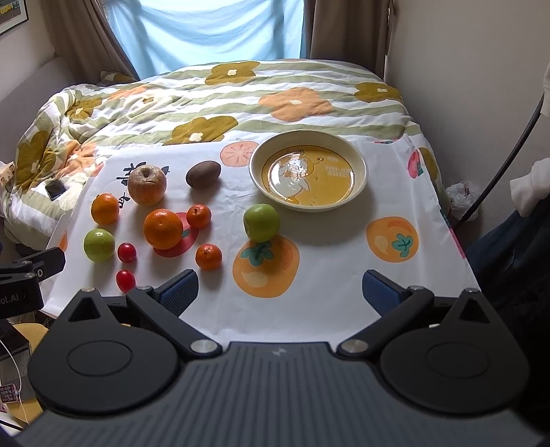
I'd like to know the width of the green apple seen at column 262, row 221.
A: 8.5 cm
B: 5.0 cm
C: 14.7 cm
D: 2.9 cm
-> B
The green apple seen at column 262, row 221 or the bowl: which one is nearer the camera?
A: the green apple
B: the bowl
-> A
